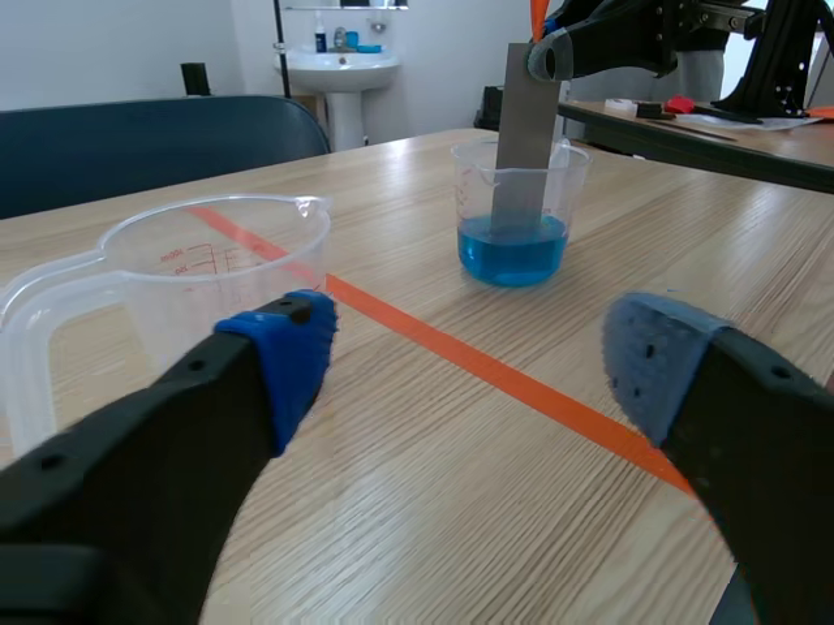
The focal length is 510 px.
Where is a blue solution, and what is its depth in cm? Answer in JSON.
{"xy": [504, 259], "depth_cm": 34.6}
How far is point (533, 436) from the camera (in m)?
0.234
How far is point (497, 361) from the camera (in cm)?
28.4
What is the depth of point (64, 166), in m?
0.555
